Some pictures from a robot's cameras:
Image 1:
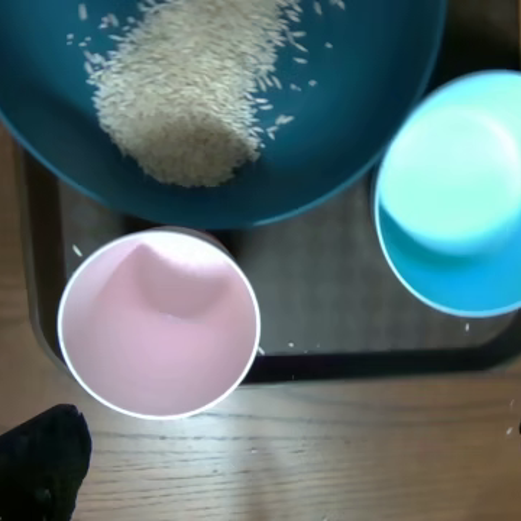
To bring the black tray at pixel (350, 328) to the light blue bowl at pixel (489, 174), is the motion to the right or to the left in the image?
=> right
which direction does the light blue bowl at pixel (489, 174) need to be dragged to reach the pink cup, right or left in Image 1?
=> left
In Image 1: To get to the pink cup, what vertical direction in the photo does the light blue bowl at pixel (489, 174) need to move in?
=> down
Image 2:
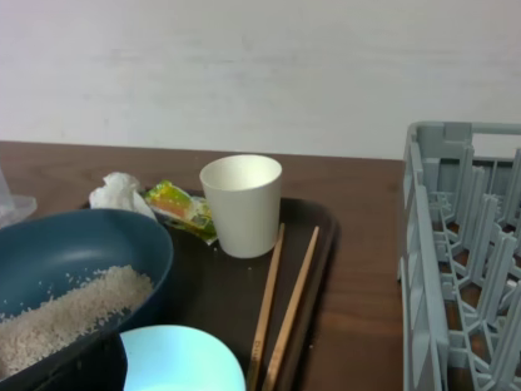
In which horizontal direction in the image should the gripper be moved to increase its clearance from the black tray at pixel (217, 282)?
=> right
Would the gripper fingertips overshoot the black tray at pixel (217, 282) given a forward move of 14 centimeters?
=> no
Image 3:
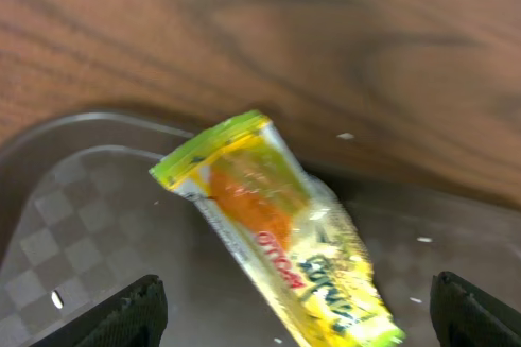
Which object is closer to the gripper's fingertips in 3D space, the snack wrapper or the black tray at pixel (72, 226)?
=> the snack wrapper
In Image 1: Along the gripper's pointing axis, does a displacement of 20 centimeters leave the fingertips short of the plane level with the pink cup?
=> no
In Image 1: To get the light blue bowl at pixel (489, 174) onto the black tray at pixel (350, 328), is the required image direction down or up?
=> down
